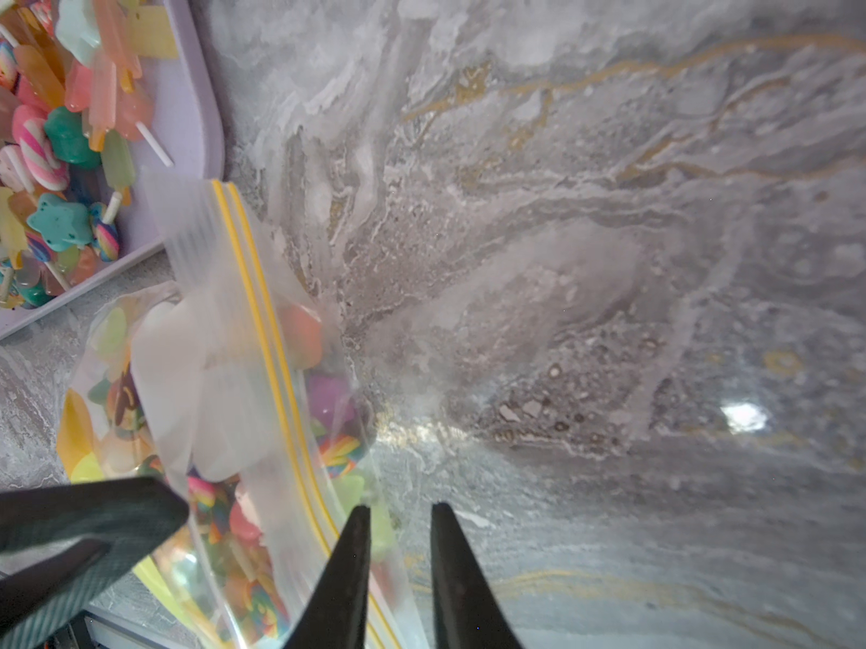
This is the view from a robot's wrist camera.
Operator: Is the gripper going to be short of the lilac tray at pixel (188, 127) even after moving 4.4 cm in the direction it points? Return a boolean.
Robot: true
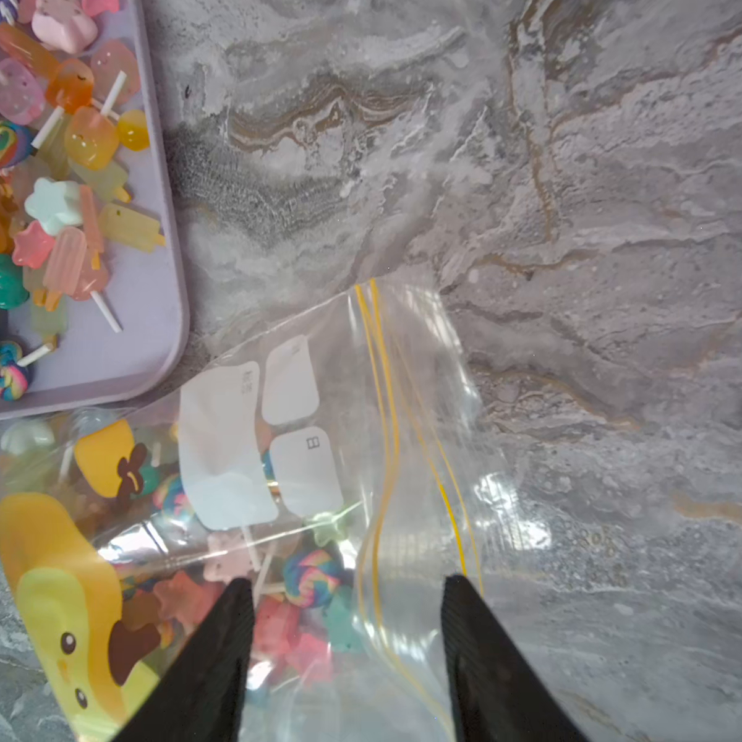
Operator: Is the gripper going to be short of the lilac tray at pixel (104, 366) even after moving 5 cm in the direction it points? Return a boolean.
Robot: true
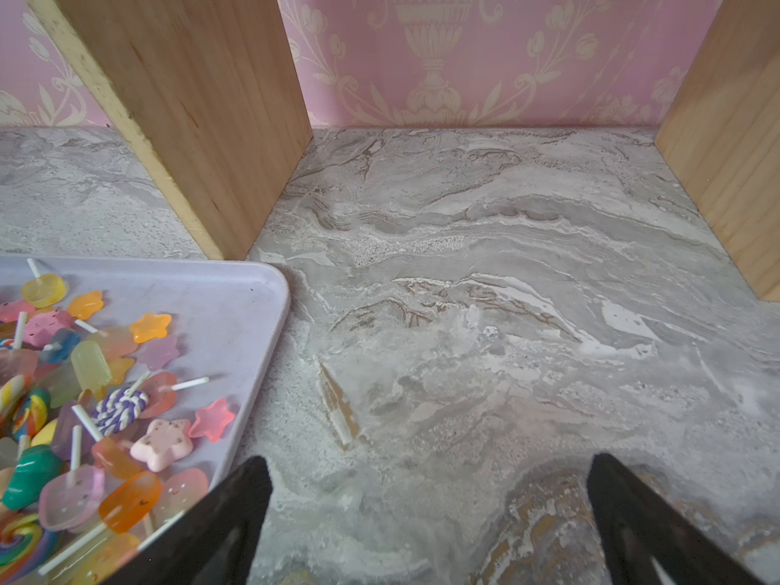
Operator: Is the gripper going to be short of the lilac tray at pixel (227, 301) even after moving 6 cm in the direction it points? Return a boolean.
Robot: true
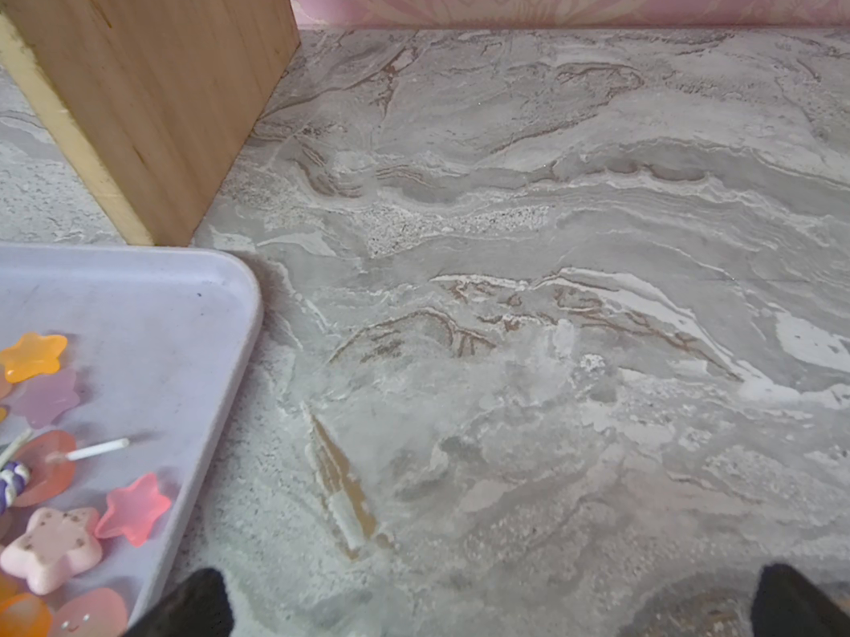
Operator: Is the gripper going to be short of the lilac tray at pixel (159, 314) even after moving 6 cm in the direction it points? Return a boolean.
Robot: true
